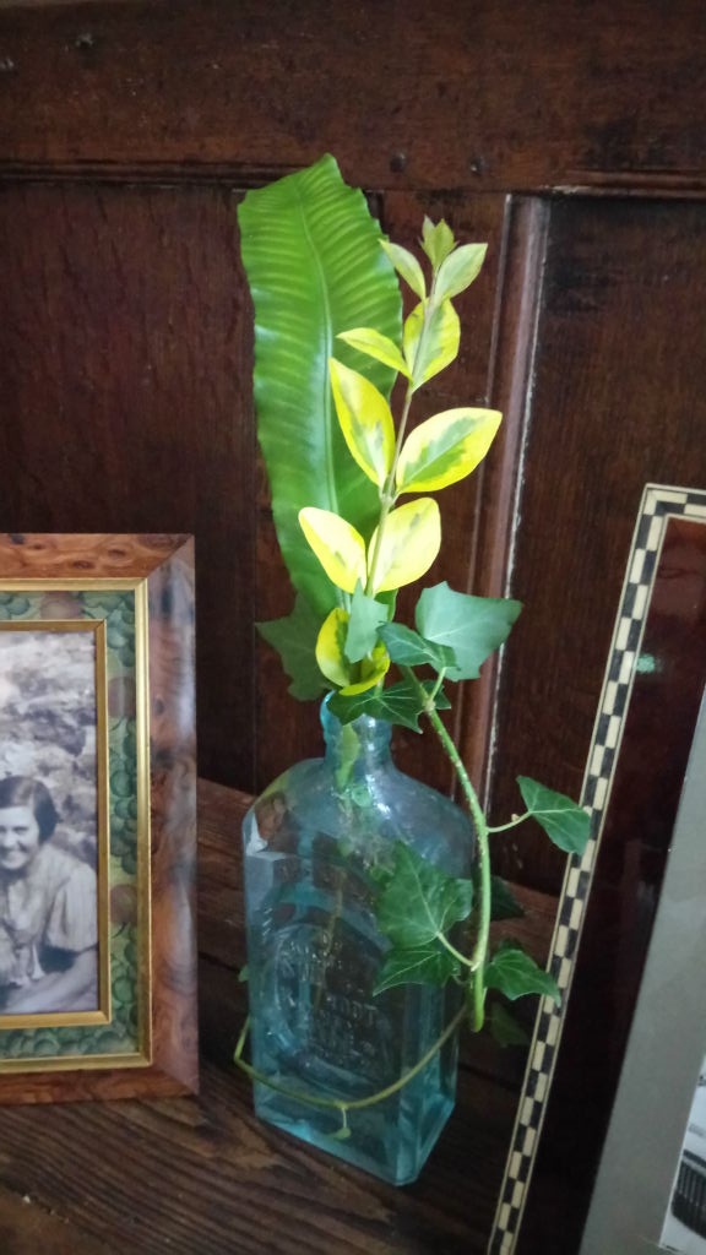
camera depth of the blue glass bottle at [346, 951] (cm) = 62.7
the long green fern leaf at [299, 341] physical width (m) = 0.046
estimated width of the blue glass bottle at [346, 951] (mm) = 77
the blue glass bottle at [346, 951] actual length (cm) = 17.0
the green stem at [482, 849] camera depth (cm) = 56.6
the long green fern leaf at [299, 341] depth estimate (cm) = 56.9
